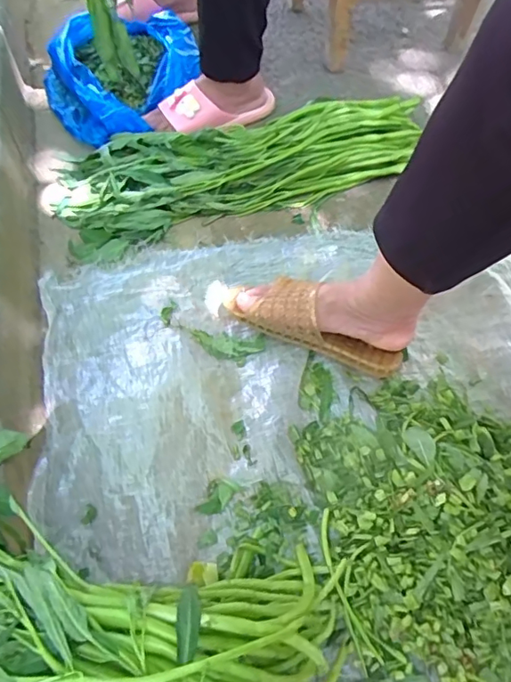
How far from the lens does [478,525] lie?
51.9 centimetres

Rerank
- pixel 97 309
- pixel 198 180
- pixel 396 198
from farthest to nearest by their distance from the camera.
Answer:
pixel 198 180 → pixel 97 309 → pixel 396 198

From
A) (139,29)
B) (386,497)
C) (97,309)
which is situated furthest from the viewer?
(139,29)

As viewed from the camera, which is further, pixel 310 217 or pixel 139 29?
pixel 139 29

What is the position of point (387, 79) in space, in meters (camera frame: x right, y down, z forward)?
(0.250, -0.495, 0.992)

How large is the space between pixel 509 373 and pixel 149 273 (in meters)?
0.475

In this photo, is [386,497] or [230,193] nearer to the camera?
[386,497]

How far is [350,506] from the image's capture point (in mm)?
555

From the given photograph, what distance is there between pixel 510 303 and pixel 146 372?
45.8cm

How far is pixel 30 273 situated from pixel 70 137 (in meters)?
0.299

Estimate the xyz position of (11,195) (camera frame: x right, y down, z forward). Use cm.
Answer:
(-32.3, -19.2, 69.2)

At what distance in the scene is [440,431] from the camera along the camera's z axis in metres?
0.595

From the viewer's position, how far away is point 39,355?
66.1cm

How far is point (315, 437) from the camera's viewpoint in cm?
60.2

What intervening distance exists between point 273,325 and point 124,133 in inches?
16.88

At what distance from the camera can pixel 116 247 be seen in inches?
28.98

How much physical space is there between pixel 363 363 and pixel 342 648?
302 mm

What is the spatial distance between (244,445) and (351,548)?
15.5cm

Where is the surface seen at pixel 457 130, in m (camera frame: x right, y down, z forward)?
(0.147, -0.153, 0.382)

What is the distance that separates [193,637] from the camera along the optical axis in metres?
0.388

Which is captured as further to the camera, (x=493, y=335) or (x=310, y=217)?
(x=310, y=217)

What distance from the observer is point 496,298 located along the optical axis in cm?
66.8

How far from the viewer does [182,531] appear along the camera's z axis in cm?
53.7
